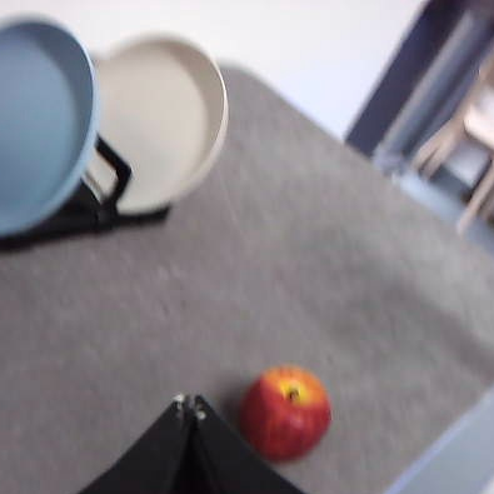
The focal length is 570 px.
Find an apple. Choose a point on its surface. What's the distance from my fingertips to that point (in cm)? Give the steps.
Where the fingertips would meet: pixel (189, 415), depth ≈ 13.3 cm
Apple: pixel (284, 419), depth ≈ 43.0 cm
Forward = object depth − fingertip depth = 43.0 − 13.3 = 29.7 cm
Right of the fingertips ≈ 7.2 cm
Down from the fingertips ≈ 6.3 cm
Straight-line distance = √(forward² + right² + down²) = √(29.7² + 7.2² + 6.3²) = 31.2 cm
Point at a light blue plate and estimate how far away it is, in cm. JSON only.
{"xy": [28, 71], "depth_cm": 51.4}
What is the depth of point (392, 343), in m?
0.646
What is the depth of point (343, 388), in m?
0.562
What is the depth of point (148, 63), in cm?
62.7
